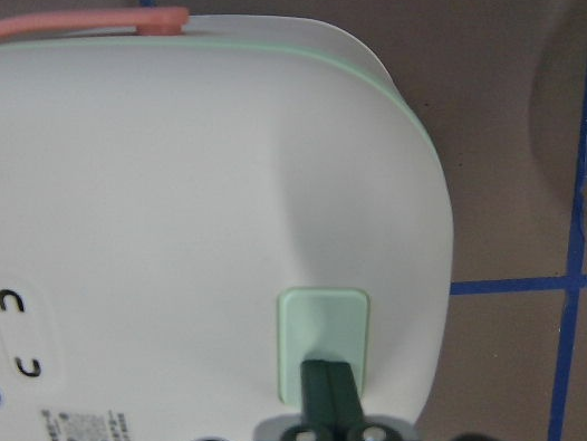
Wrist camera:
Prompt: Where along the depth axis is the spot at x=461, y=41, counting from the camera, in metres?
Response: 0.282 metres from the camera.

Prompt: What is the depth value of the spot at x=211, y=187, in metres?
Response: Close to 0.134 metres.

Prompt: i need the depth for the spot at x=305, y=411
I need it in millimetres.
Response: It's roughly 130 millimetres from the lens.

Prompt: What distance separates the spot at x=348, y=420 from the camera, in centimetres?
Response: Around 12.6 centimetres.

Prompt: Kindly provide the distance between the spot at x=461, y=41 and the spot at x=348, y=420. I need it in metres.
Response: Just about 0.229 metres.

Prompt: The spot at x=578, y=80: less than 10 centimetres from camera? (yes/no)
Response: no

